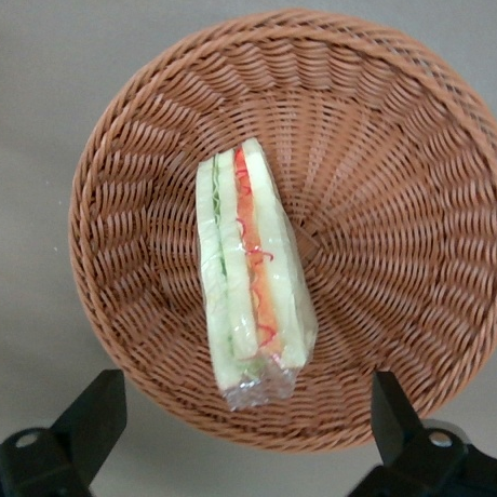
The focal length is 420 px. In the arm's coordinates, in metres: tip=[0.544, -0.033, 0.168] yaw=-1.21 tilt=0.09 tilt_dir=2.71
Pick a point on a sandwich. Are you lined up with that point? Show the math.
Sandwich: pixel (247, 270)
Where the gripper would land: (264, 325)
Gap right in the picture ≈ -0.010 m
Gap up in the picture ≈ 0.023 m
Picture right, in the arm's axes = (cos(yaw), sin(yaw)) = (cos(-1.21), sin(-1.21)) = (0.353, -0.936)
Picture up, in the arm's axes = (-sin(yaw), cos(yaw)) = (0.936, 0.353)
Move = gap right × picture right + gap up × picture up = -0.010 × (0.353, -0.936) + 0.023 × (0.936, 0.353) = (0.018, 0.017) m
Goal = tip + move = (0.544, -0.033) + (0.018, 0.017) = (0.562, -0.016) m
Length of the move = √(0.018² + 0.017²) = 0.025 m
Lined up (within 0.02 m)? 0.025 ≥ 0.02, so no
